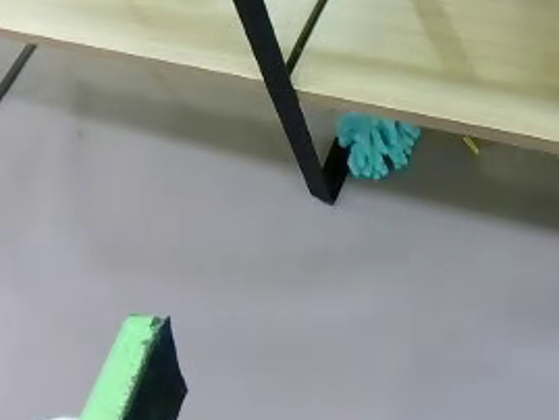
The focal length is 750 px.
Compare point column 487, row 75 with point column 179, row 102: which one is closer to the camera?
point column 487, row 75
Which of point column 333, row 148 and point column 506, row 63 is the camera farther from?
point column 333, row 148
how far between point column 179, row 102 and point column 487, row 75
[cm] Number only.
35.2
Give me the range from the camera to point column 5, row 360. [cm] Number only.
64.9
